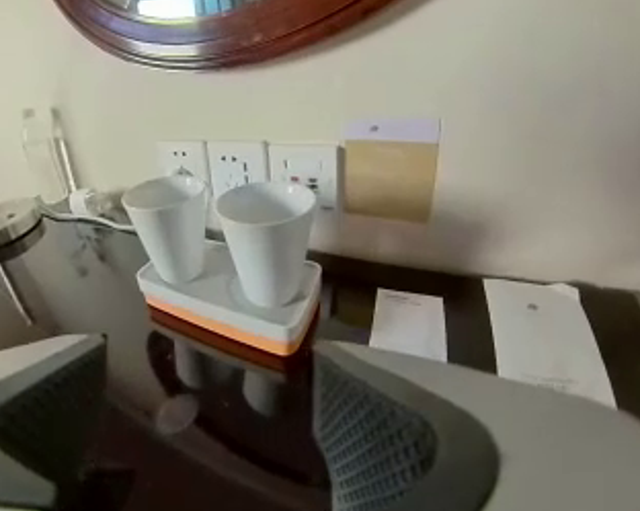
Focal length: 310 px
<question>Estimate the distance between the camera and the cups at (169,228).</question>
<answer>By my estimate, the cups at (169,228) are 9.8 inches from the camera.</answer>
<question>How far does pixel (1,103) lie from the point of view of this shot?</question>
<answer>The camera sees pixel (1,103) at a depth of 18.3 inches.</answer>
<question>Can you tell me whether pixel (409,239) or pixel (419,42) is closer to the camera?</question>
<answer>Pixel (409,239) and pixel (419,42) differ in depth, and the closer of them is pixel (419,42).</answer>
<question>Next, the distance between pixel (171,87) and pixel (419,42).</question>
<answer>The distance from pixel (171,87) to pixel (419,42) is 12.7 inches.</answer>
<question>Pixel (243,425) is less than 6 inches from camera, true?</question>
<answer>No</answer>
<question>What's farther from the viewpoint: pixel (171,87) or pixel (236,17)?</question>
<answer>Of pixel (171,87) and pixel (236,17), the more remote from the camera is pixel (171,87).</answer>
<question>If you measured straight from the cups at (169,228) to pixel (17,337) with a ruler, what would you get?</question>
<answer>The vector from the cups at (169,228) to pixel (17,337) has a length of 9.4 inches.</answer>
